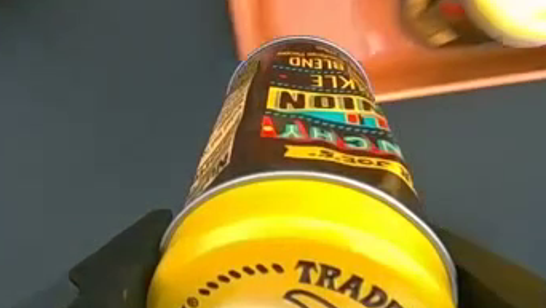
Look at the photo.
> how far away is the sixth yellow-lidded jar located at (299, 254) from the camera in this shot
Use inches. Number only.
2.7
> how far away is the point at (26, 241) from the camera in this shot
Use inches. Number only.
11.7
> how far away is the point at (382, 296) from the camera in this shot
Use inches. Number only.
2.7
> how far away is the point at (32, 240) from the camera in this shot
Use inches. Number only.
11.7
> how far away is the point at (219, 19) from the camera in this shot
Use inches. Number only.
10.9
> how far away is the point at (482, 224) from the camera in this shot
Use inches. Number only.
12.3
